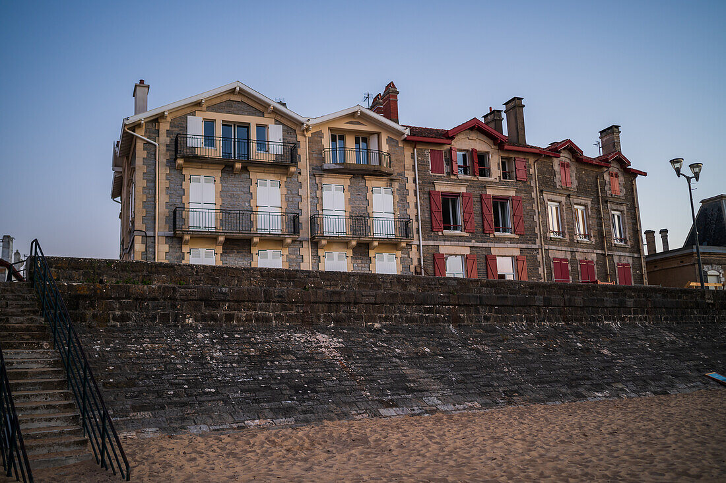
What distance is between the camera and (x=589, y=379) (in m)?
12.3

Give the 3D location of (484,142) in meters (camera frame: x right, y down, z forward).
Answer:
(4.93, -4.00, 24.31)

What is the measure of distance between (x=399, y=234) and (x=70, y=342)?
1513 centimetres

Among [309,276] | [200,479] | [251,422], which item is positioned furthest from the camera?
[309,276]

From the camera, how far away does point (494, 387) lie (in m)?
10.9

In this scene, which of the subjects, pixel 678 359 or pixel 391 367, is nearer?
pixel 391 367

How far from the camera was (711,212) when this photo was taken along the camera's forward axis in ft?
109

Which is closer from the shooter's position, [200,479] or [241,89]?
[200,479]

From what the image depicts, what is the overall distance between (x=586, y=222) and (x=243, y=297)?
64.2 feet

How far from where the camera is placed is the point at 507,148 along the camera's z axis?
24.4m

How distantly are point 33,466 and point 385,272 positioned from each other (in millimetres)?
16142

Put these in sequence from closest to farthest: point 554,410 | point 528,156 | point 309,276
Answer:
point 554,410
point 309,276
point 528,156

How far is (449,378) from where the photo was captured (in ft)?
35.3

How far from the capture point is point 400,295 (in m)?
12.9

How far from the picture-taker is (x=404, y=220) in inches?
870

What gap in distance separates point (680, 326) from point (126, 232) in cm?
1858

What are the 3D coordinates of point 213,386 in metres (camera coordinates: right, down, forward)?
(-2.16, 2.10, 8.68)

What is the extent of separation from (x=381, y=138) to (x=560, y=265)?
913 cm

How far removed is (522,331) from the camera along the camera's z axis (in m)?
14.1

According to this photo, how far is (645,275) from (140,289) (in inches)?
941

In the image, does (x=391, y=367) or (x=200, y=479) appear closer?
(x=200, y=479)

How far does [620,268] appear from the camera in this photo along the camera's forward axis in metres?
27.0

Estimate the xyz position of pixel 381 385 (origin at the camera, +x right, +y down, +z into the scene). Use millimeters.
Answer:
(311, 2370, 9906)
